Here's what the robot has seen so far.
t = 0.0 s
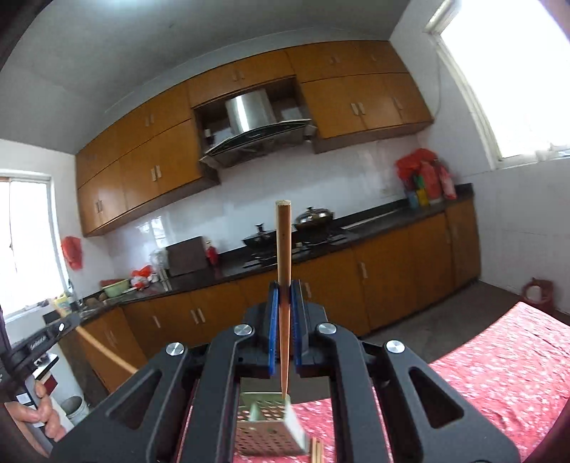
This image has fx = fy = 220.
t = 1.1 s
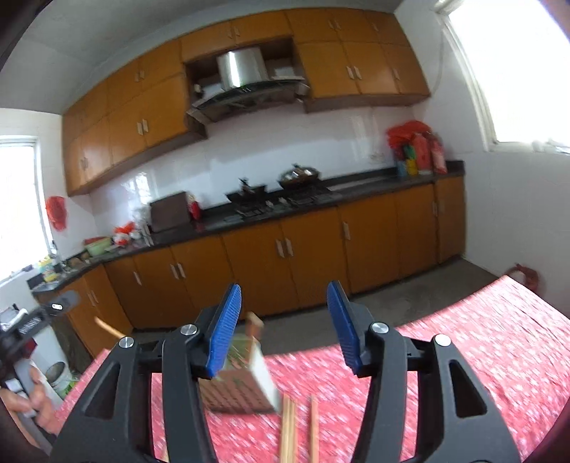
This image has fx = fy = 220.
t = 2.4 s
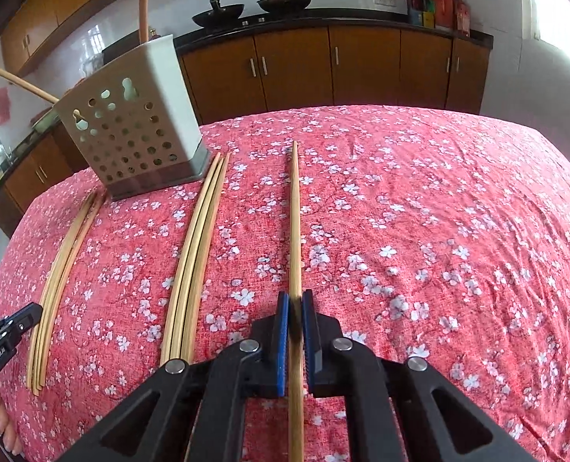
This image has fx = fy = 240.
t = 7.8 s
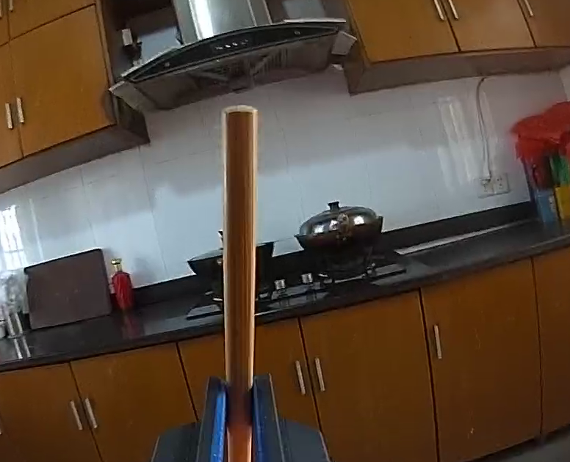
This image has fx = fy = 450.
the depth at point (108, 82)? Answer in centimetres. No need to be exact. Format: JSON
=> {"estimate_cm": 154}
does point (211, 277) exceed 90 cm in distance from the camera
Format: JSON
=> {"estimate": true}
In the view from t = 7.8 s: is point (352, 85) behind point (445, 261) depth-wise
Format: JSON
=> {"estimate": true}
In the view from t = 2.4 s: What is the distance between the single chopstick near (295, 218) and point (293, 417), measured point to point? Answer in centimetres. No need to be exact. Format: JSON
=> {"estimate_cm": 13}
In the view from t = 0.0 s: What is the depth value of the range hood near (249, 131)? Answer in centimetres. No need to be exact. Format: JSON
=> {"estimate_cm": 143}
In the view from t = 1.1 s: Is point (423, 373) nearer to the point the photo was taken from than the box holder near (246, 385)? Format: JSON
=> {"estimate": true}
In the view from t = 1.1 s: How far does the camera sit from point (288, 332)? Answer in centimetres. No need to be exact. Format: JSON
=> {"estimate_cm": 138}
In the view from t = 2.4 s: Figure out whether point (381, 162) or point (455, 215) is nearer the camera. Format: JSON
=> {"estimate": "point (455, 215)"}
